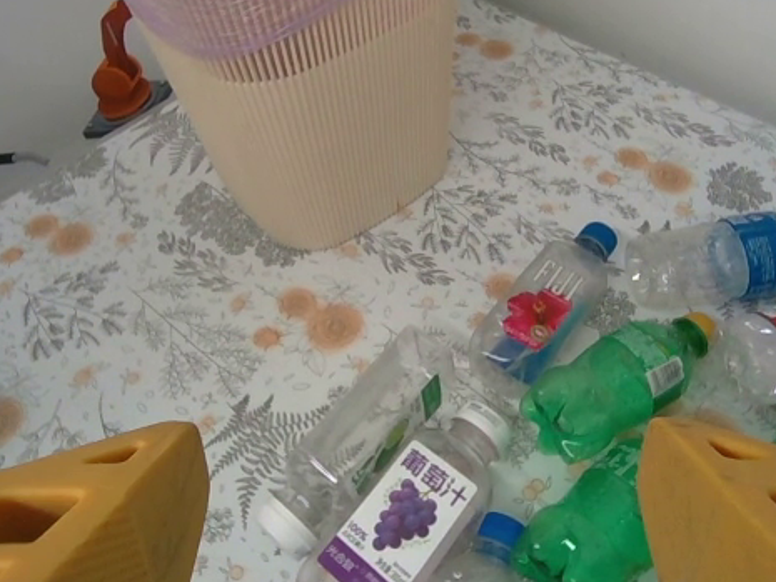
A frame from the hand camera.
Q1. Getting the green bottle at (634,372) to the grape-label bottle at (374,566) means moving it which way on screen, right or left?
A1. Left.

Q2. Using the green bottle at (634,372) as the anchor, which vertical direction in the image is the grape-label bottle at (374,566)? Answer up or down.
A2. Down.

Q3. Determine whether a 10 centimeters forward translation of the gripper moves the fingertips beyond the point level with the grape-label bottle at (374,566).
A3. Nope.

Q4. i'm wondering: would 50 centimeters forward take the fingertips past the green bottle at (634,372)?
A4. Yep.

